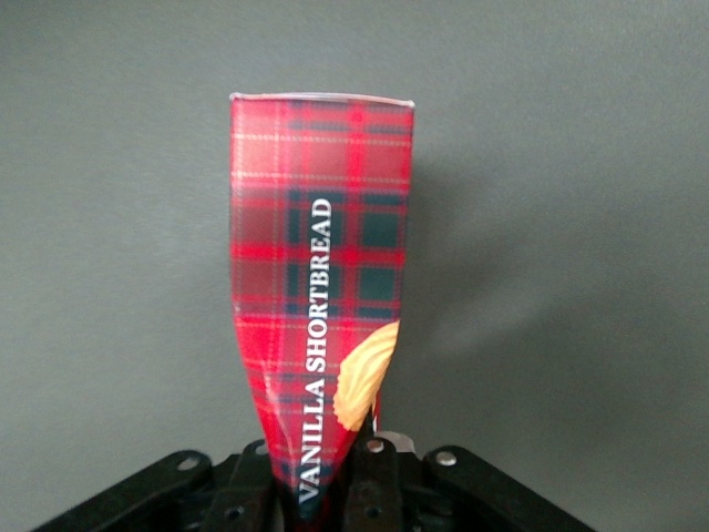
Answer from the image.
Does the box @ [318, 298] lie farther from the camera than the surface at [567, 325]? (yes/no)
No
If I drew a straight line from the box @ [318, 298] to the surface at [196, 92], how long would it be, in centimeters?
15.9 centimeters
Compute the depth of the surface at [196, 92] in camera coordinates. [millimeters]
208 millimeters
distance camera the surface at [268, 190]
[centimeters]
9.6 centimeters
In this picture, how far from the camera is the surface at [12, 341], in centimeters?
23.0 centimeters
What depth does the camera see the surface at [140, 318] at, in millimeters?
223 millimeters
